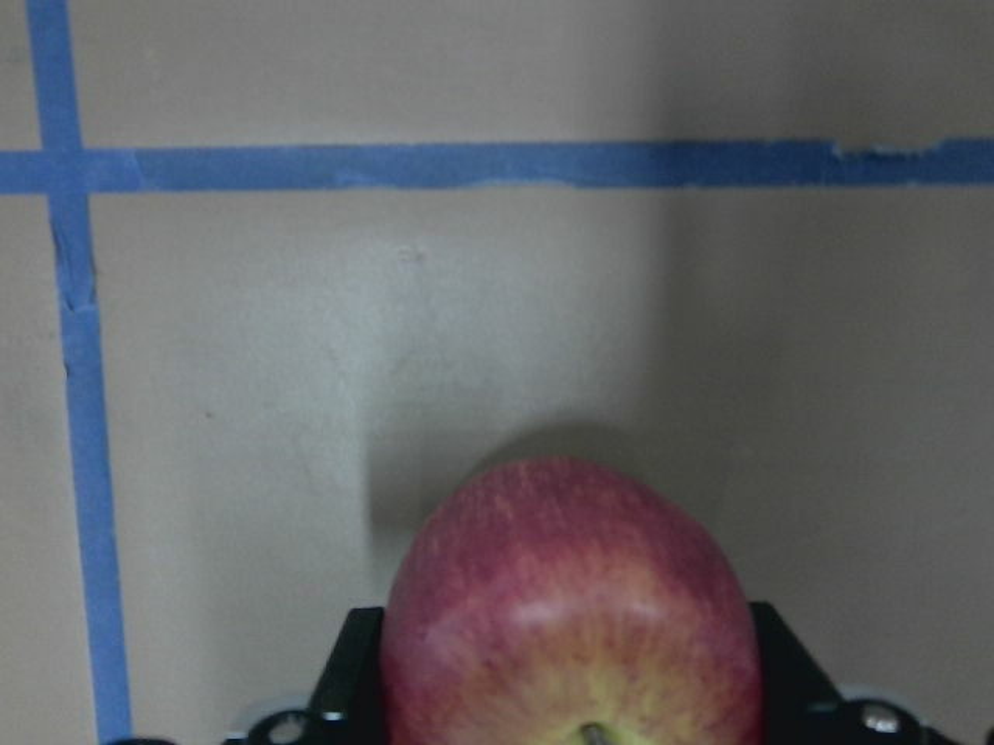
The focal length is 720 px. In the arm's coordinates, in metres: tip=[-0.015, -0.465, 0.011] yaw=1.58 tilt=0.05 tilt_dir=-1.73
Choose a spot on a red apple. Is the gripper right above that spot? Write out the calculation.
Red apple: pixel (564, 609)
Spot straight below the gripper: (555, 601)
Gap right in the image ≈ 0.001 m
Gap up in the image ≈ 0.024 m
Image right, in the arm's axes = (cos(yaw), sin(yaw)) = (cos(1.58), sin(1.58)) = (-0.009, 1.000)
Image up, in the arm's axes = (-sin(yaw), cos(yaw)) = (-1.000, -0.009)
Move = gap right × image right + gap up × image up = 0.001 × (-0.009, 1.000) + 0.024 × (-1.000, -0.009) = (-0.024, 0.001) m
Goal = tip + move = (-0.015, -0.465) + (-0.024, 0.001) = (-0.039, -0.464) m
Distance to move = √((-0.024)² + 0.001²) = 0.024 m
Lined up (within 0.02 m)? 0.024 ≥ 0.02, so no
